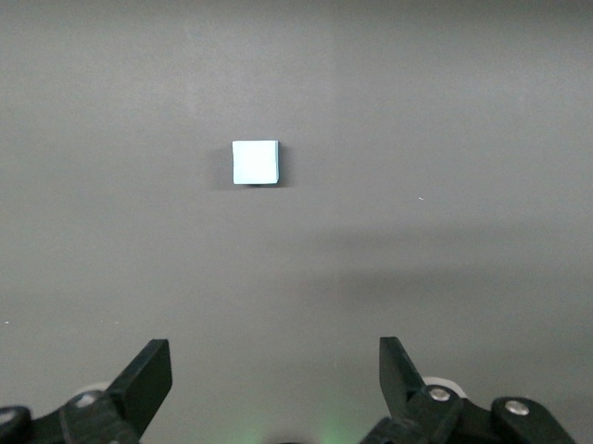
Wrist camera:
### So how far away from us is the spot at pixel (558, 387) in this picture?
The spot at pixel (558, 387) sits about 0.651 meters away.

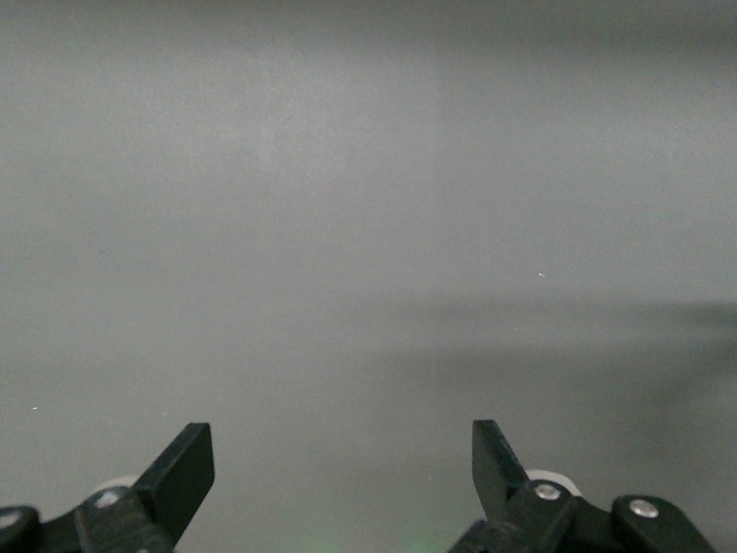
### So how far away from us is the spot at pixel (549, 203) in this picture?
The spot at pixel (549, 203) sits about 0.558 meters away.

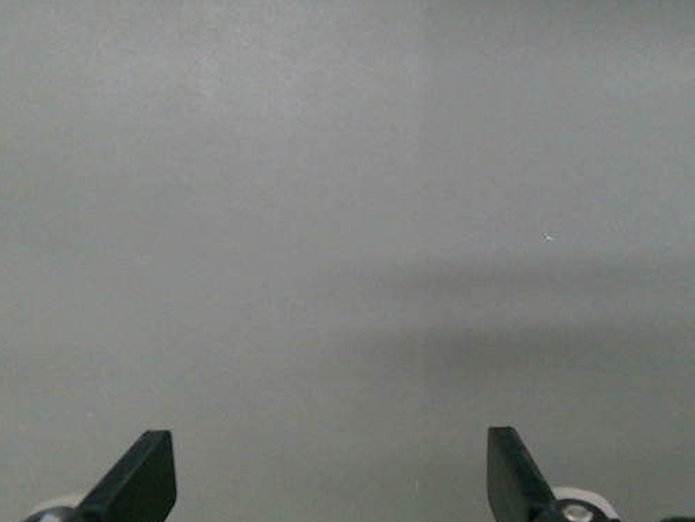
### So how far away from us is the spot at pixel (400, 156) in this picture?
The spot at pixel (400, 156) sits about 0.548 meters away.

